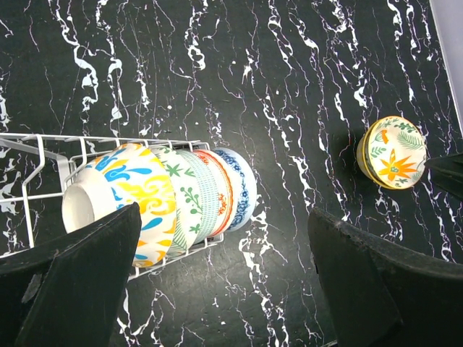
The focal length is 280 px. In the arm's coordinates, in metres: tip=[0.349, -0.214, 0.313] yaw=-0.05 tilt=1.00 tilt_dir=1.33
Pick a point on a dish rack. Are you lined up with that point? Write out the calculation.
Dish rack: at (66, 165)
Where the gripper would land, going straight down: (188, 208)
Error right in the picture ≈ -0.143 m
Error up in the picture ≈ 0.055 m
Picture right, in the arm's axes = (cos(yaw), sin(yaw)) = (cos(-0.05), sin(-0.05)) = (0.999, -0.050)
Picture up, in the arm's axes = (-sin(yaw), cos(yaw)) = (0.050, 0.999)
Move = error right · picture right + error up · picture up = -0.143 · (0.999, -0.050) + 0.055 · (0.050, 0.999) = (-0.140, 0.062) m
New position = tip + move = (0.349, -0.214) + (-0.140, 0.062) = (0.209, -0.152) m
Distance to move = √((-0.140)² + 0.062²) = 0.153 m
Lined up (within 0.02 m)? 0.153 ≥ 0.02, so no
